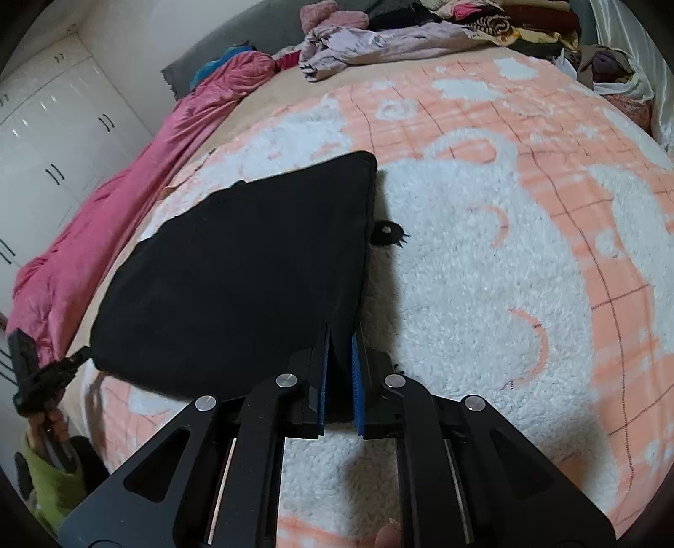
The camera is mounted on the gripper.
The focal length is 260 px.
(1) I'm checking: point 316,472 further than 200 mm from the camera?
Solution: no
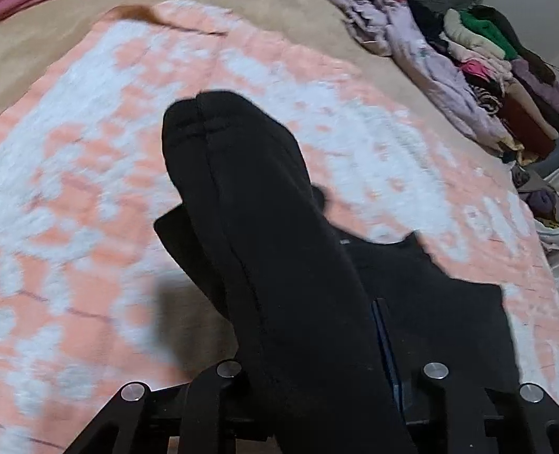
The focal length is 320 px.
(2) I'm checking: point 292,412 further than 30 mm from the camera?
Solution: yes
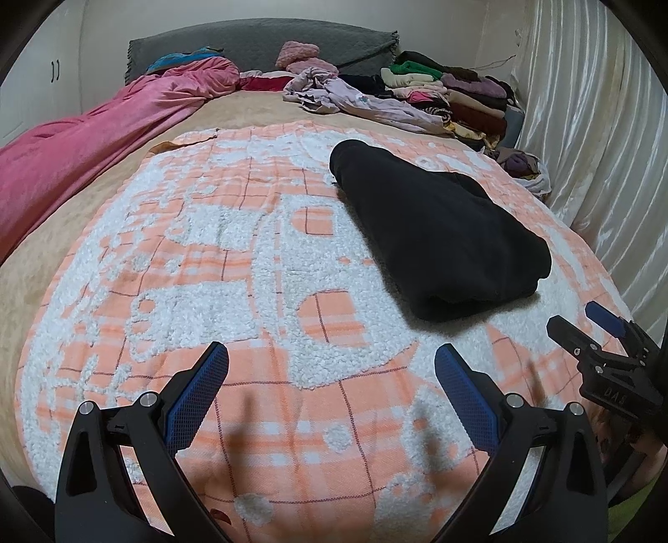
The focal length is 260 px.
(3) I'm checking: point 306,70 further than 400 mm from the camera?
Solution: yes
